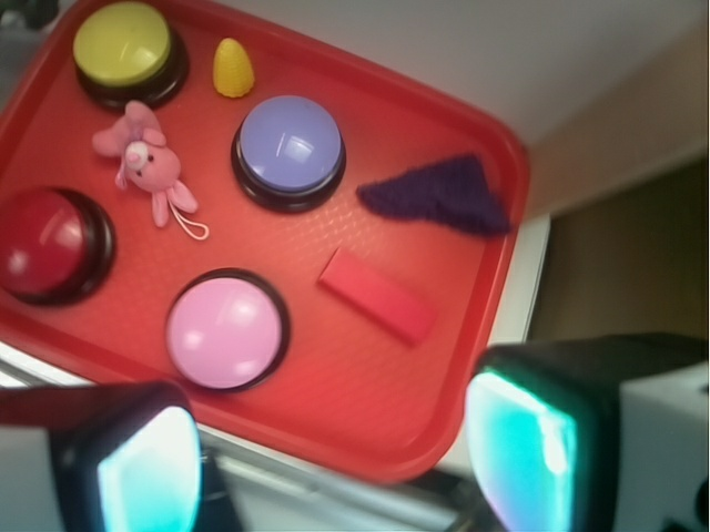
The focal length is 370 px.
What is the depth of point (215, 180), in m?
0.28
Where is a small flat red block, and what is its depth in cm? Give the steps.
Location: (377, 296)
Edge pixels: (328, 262), (428, 330)
Span in pixels = √((428 − 328)² + (330 − 262)²) = 121 px
True span ≈ 9.4 cm
Depth = focal length × true span ÷ span in pixels = 370 × 9.4 ÷ 121 = 28.7 cm
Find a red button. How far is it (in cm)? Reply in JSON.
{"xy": [44, 243], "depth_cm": 22.4}
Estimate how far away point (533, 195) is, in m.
0.30
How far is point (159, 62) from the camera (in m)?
0.25
